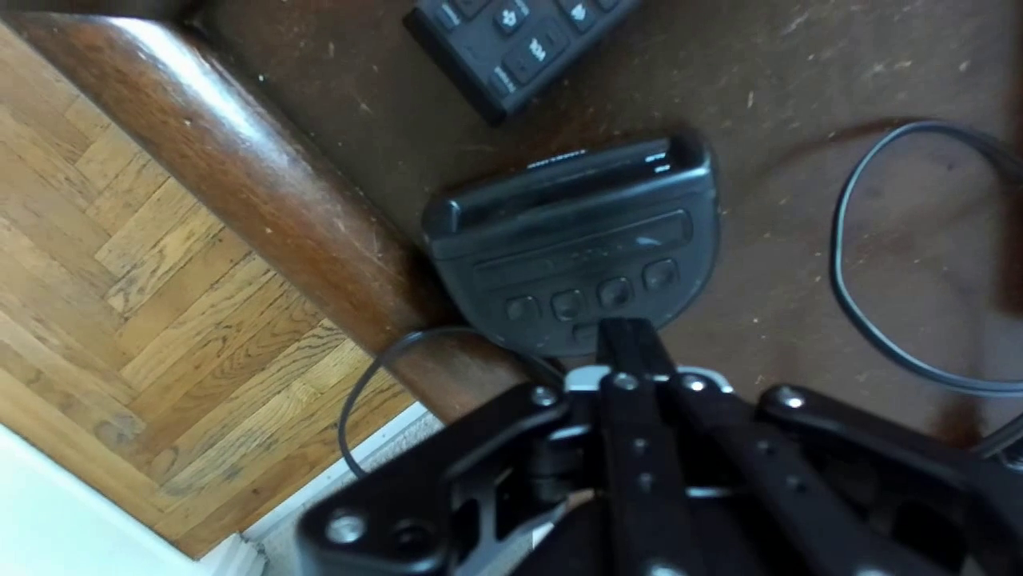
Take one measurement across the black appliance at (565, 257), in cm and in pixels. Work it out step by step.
Physical span ≈ 8.8 cm
Edge pixels: (452, 297), (718, 204)
Apparent span = √((718 - 452)² + (297 - 204)²) = 282 px
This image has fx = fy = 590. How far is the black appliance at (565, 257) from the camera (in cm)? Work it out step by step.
Distance = focal length · physical span / apparent span = 590 · 8.8 / 282 = 18.4 cm
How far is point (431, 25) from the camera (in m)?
0.18
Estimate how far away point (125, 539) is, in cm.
116.9
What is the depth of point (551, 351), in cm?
20.2
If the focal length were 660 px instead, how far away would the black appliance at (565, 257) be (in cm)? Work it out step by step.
Distance = focal length · physical span / apparent span = 660 · 8.8 / 282 = 20.6 cm
